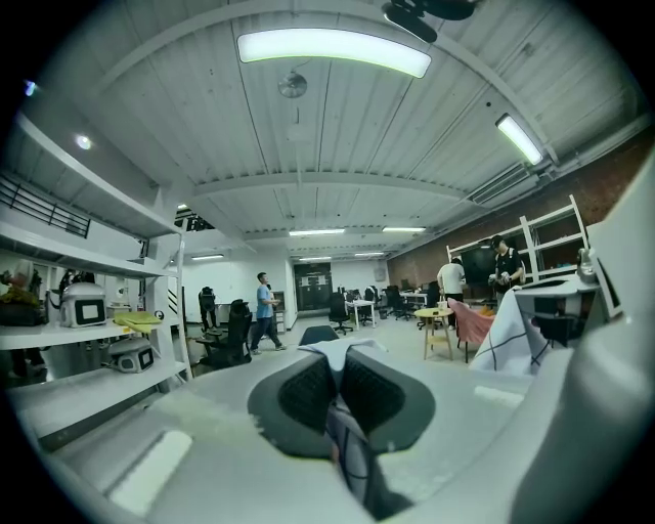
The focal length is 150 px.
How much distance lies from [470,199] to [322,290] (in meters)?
4.947

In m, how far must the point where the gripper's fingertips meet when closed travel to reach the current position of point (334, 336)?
1.610

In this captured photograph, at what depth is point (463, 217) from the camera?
3.510 metres

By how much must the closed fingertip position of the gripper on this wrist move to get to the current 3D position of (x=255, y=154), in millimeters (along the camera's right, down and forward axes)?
(-949, -1443, 1399)

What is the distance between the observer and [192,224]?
371.2cm

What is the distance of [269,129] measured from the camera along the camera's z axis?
123.1cm

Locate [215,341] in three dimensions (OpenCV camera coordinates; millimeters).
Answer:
(-1908, 1191, 2017)

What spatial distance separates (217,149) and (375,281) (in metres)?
5.496

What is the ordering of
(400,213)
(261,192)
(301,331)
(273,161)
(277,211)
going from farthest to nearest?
1. (301,331)
2. (400,213)
3. (277,211)
4. (261,192)
5. (273,161)

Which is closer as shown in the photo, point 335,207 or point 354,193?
point 354,193

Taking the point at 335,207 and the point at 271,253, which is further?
the point at 271,253

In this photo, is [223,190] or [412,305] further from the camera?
[412,305]

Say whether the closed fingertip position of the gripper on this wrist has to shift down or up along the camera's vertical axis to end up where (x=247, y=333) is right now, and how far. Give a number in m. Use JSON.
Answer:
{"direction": "down", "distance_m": 0.830}

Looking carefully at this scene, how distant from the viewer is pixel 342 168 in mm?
1967

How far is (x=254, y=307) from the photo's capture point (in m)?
4.303

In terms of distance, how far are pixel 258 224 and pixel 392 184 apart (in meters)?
2.959

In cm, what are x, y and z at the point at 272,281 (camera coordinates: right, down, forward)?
(-182.1, 42.0, 449.1)

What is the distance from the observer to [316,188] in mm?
2381

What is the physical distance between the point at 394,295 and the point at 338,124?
499.6cm

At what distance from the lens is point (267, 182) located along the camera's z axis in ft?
6.109

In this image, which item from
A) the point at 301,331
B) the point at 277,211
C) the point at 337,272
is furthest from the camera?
the point at 337,272

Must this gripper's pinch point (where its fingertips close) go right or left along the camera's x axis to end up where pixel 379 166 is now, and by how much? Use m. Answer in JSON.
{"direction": "right", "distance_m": 0.659}

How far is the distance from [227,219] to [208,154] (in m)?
1.748

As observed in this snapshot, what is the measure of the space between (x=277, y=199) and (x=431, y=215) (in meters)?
3.662

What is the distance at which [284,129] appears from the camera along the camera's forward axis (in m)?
1.265

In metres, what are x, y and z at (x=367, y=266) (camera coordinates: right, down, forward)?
(1.291, -0.056, 5.609)

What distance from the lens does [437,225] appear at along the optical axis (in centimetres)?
419.7
